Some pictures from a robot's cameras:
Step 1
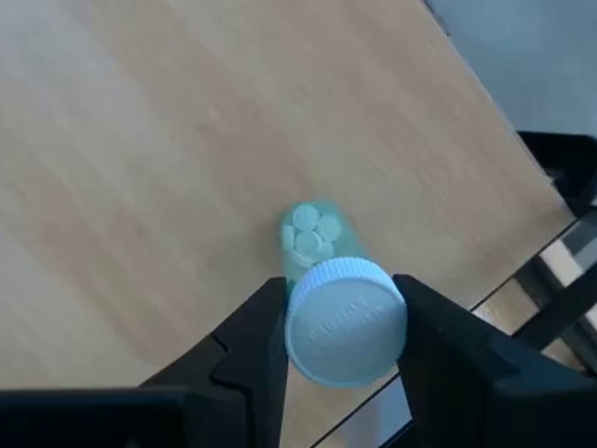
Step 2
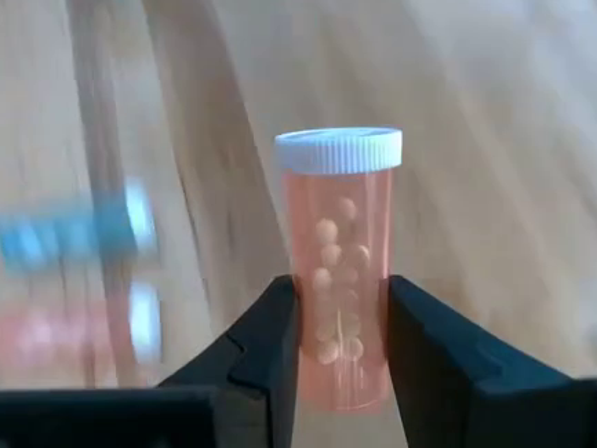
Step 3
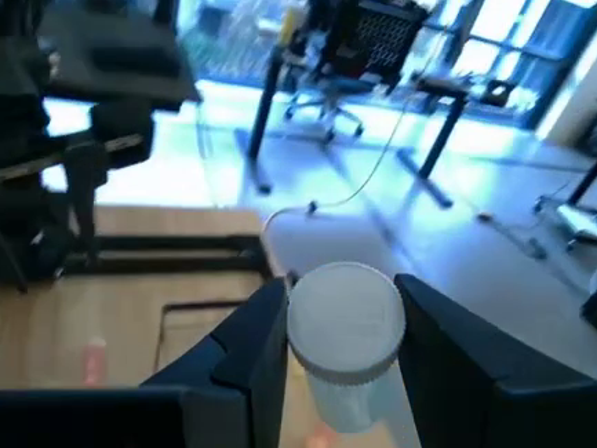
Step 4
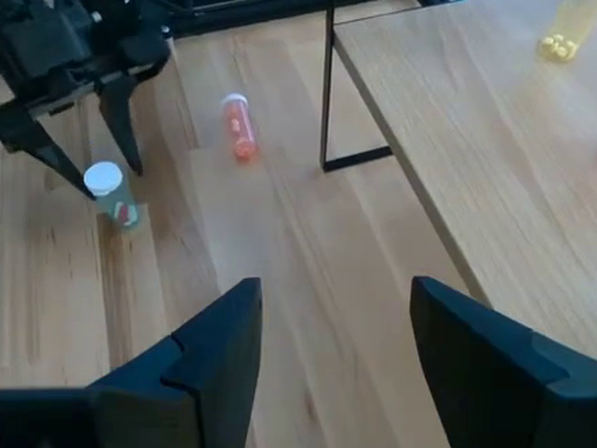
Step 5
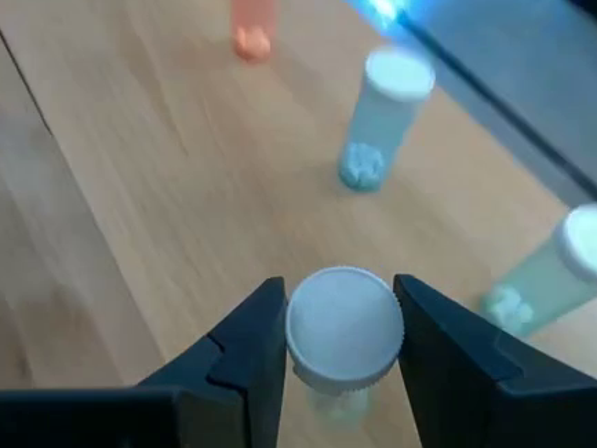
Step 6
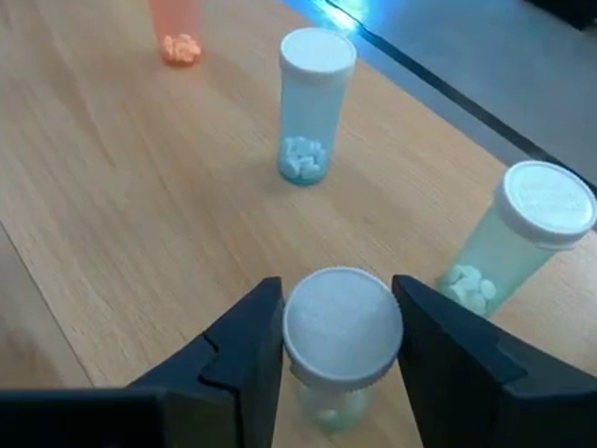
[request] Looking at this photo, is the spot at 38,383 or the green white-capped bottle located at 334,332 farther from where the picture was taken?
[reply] the spot at 38,383
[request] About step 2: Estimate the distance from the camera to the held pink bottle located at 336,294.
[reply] 9.5 cm
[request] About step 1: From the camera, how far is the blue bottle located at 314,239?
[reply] 14.5 cm
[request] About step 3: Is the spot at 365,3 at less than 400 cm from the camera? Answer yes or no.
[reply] yes
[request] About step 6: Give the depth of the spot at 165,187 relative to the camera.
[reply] 19.1 cm
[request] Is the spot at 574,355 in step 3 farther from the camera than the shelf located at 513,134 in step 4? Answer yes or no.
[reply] yes
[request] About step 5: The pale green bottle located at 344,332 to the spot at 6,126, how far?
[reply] 40.3 cm
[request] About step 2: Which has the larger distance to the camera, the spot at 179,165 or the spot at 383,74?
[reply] the spot at 383,74
